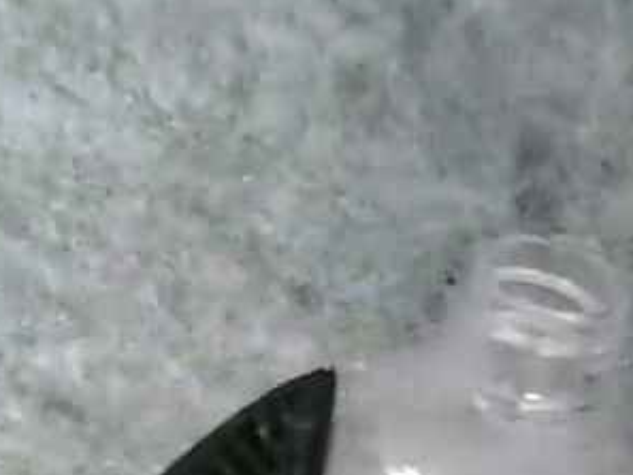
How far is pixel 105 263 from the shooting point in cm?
14.5

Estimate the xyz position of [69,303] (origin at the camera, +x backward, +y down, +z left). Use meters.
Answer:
(-0.149, 0.010, 0.036)

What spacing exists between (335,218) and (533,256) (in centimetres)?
2.8

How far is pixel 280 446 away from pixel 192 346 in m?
0.035

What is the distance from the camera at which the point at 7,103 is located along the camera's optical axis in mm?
137

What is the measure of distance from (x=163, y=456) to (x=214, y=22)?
0.072 meters

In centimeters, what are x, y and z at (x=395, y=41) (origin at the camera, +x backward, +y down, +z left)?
(-12.0, -2.5, -1.0)

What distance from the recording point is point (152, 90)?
131 mm

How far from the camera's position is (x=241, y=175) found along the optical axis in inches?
5.26

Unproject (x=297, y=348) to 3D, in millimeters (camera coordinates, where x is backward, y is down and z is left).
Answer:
(-145, 17, 3)

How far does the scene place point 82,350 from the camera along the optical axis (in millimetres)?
153

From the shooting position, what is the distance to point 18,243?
147mm

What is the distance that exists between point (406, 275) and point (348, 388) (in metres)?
0.018

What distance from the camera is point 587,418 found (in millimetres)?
121

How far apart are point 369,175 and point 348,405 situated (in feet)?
0.103

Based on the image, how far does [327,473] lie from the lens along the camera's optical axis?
12.4cm

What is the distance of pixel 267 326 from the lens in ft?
0.473
